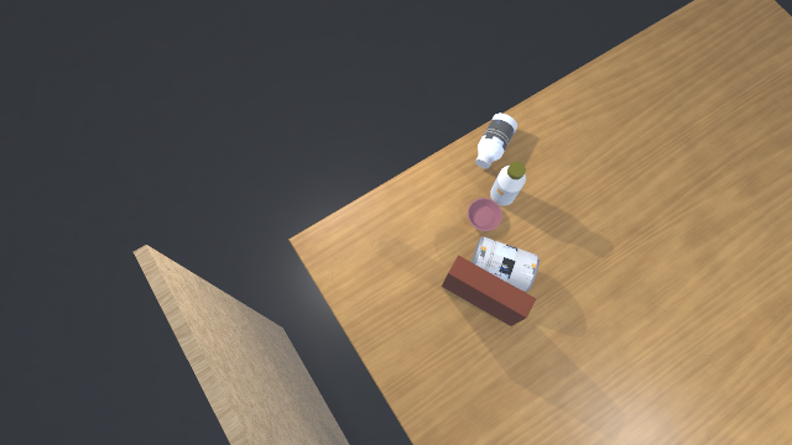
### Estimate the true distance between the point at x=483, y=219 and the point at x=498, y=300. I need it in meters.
about 0.208 metres

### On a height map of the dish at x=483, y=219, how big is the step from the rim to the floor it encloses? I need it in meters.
about 0.012 metres

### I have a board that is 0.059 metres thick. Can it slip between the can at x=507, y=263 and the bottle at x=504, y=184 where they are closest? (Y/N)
Y

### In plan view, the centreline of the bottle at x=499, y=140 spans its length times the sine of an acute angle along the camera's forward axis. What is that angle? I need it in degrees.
about 61 deg

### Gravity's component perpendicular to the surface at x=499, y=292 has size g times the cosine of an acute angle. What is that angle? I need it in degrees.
about 1 deg

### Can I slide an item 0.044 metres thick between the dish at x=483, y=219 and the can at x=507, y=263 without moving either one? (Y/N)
N

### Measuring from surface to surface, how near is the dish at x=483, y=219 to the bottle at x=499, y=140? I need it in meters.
about 0.061 metres

